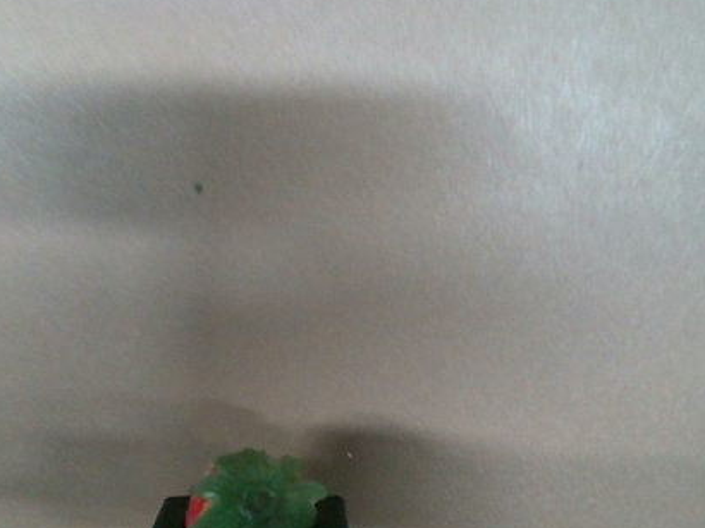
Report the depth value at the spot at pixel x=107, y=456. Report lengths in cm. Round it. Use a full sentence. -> The z-distance from the camera to the spot at pixel x=107, y=456 is 17 cm.
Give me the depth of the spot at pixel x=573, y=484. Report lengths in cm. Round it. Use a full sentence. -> The spot at pixel x=573, y=484 has a depth from the camera of 17 cm.
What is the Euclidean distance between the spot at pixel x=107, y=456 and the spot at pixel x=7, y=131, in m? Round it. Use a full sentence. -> The Euclidean distance from the spot at pixel x=107, y=456 to the spot at pixel x=7, y=131 measures 0.09 m.
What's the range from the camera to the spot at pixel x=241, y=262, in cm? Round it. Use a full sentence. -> From where the picture was taken, the spot at pixel x=241, y=262 is about 16 cm away.
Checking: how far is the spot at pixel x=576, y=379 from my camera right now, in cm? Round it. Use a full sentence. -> The distance between the lens and the spot at pixel x=576, y=379 is 16 cm.
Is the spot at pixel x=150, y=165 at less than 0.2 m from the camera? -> yes
